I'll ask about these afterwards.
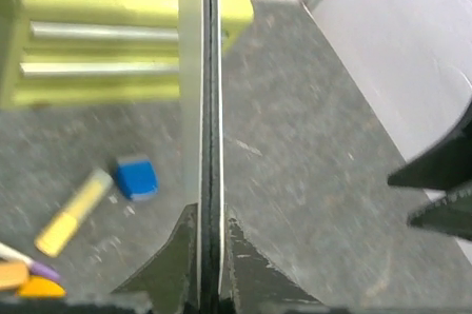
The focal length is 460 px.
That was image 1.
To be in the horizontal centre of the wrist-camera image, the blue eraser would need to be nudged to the right.
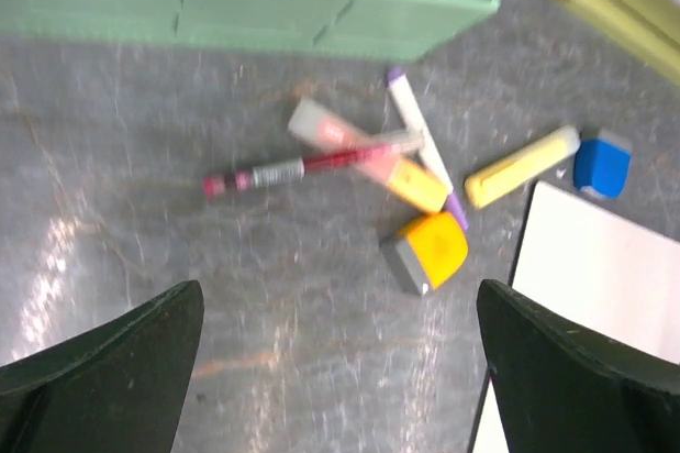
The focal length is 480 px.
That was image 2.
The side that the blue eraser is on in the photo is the right.
